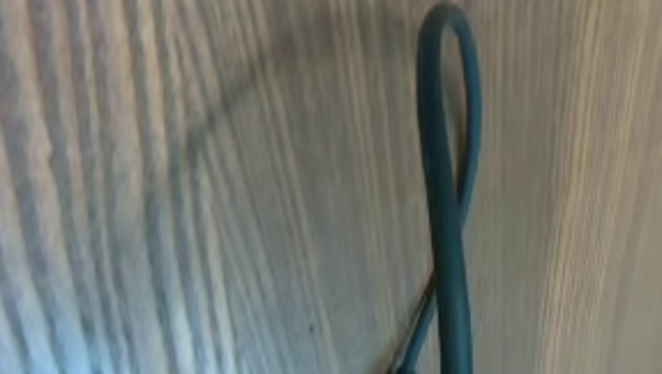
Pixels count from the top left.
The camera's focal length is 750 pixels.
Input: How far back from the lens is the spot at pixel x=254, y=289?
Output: Looks like 8.0 in.
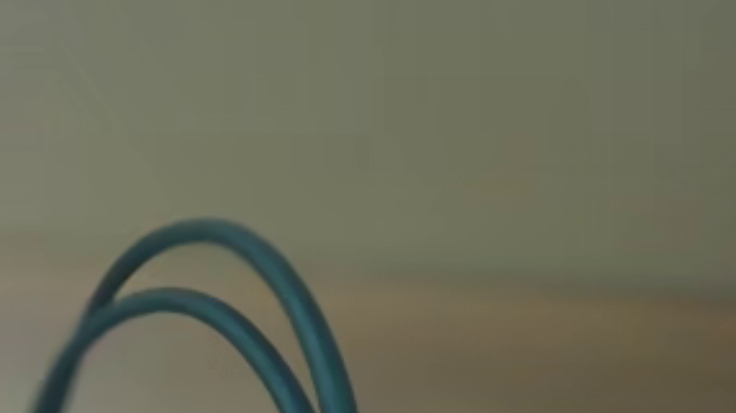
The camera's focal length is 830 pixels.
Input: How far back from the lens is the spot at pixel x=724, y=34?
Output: Looks like 18.7 in.
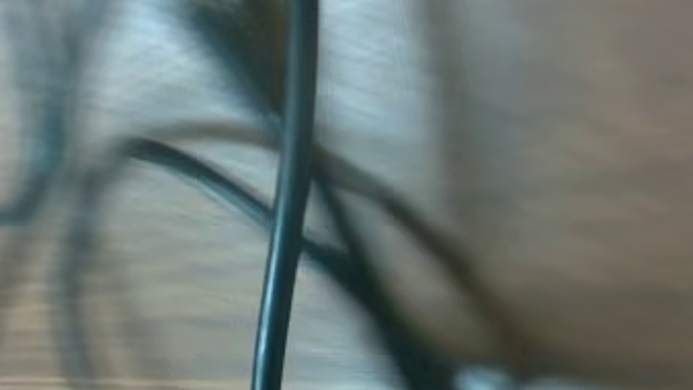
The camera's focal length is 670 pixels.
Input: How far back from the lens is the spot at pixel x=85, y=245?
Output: Looks like 5.0 in.
